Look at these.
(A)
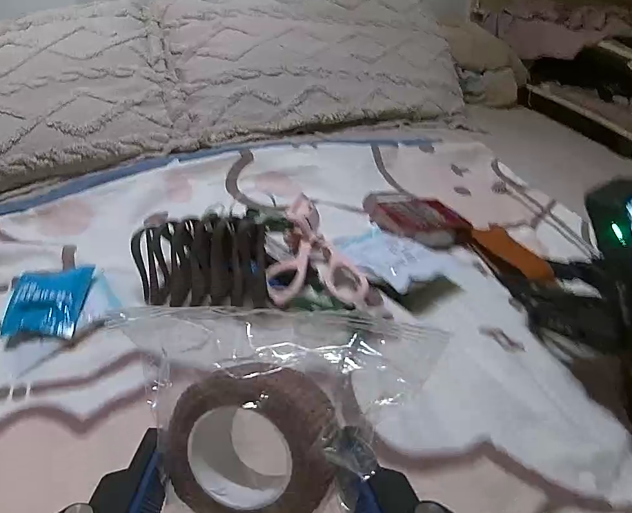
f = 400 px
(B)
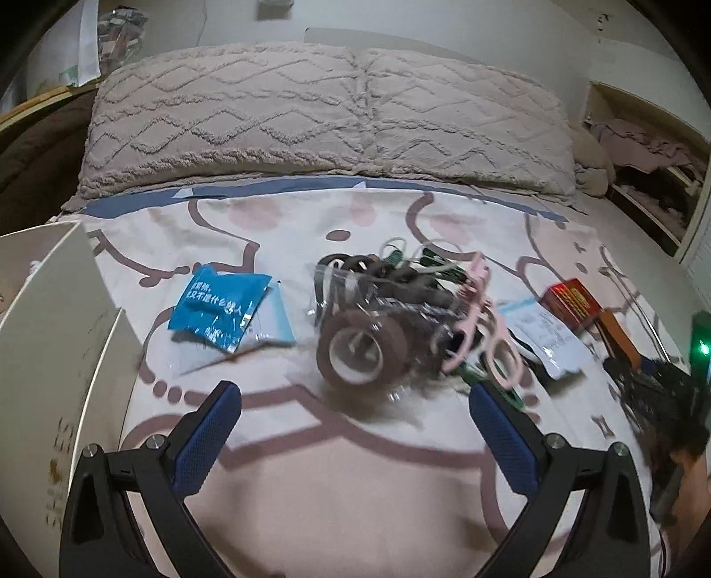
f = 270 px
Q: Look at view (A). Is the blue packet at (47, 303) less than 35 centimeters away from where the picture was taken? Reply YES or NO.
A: YES
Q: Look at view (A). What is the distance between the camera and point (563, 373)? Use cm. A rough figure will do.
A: It's roughly 24 centimeters from the lens.
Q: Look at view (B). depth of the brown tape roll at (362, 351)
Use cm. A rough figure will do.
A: Approximately 14 centimeters.
